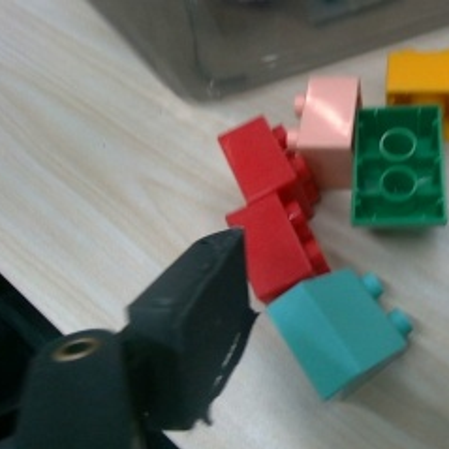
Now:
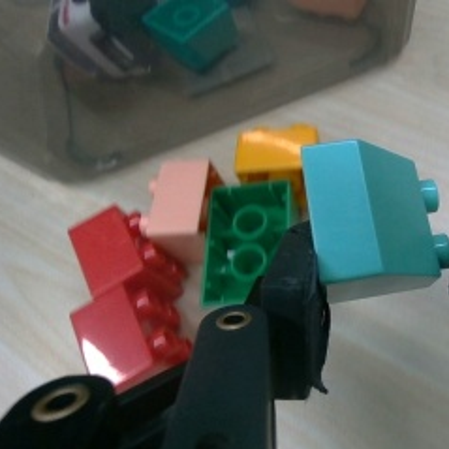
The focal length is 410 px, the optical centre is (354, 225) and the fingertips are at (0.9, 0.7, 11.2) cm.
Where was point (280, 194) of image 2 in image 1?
[431, 119]
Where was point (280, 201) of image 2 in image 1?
[430, 126]
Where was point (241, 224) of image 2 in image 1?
[388, 146]
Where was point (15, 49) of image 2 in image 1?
out of view
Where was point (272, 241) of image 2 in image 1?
[422, 165]
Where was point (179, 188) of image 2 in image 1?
[330, 103]
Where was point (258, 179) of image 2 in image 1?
[407, 101]
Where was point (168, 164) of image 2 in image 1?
[316, 80]
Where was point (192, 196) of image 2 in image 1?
[344, 111]
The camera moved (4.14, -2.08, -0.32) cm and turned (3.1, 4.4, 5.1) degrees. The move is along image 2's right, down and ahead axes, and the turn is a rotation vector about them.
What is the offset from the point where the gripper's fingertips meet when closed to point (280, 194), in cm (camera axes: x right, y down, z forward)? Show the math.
In image 1: (431, 119)
Lens distortion: small
With the camera's turn undone = (431, 119) rotated by (-3.1, -4.4, -5.1) degrees = (390, 138)
Parallax in x = 390 - 280 = 110 px
Pixels from centre = 390 - 354 = 36 px
Depth = (focal length * move right - pixels from centre * move ahead) / parallax = (410 * 4.14 - 36 * (-0.32)) / 110 = (1697.4 - (-11.52)) / 110 = 1708.92 / 110 = 15.5 cm
Right of the camera = (x - centre x) * depth / focal length = (280 - 354) * 15.5 / 410 = -2.8 cm
Down from the camera = (y - centre y) * depth / focal length = (194 - 225) * 15.5 / 410 = -1.2 cm
Offset = (right, down, depth) - fingertips = (-2.8, -1.2, 15.5) - (0.9, 0.7, 11.2) = (-3.7, -1.9, 4.3) cm
Is that point where the fingertips would close? no
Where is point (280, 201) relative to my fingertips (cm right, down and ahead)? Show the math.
In image 1: (430, 126)
Lens distortion: small
With the camera's turn undone = (430, 126) rotated by (-3.1, -4.4, -5.1) degrees = (389, 145)
Parallax in x = 389 - 280 = 109 px
Pixels from centre = 389 - 354 = 35 px
Depth = (focal length * move right - pixels from centre * move ahead) / parallax = (410 * 4.14 - 35 * (-0.32)) / 109 = (1697.4 - (-11.2)) / 109 = 1708.6 / 109 = 15.7 cm
Right of the camera = (x - centre x) * depth / focal length = (280 - 354) * 15.7 / 410 = -2.8 cm
Down from the camera = (y - centre y) * depth / focal length = (201 - 225) * 15.7 / 410 = -0.9 cm
Offset = (right, down, depth) - fingertips = (-2.8, -0.9, 15.7) - (0.9, 0.7, 11.2) = (-3.7, -1.6, 4.5) cm
Is that point where the fingertips would close? no
